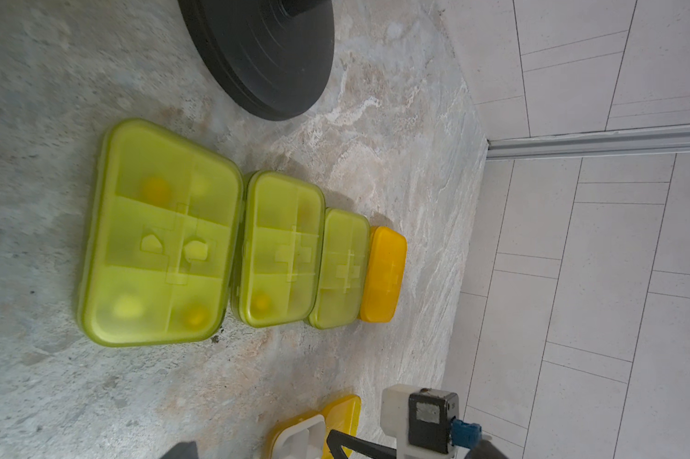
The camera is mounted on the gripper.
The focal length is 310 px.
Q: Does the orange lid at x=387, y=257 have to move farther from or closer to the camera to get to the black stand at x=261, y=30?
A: closer
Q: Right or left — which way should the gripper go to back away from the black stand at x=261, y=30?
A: right
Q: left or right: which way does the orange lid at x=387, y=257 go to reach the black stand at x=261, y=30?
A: left
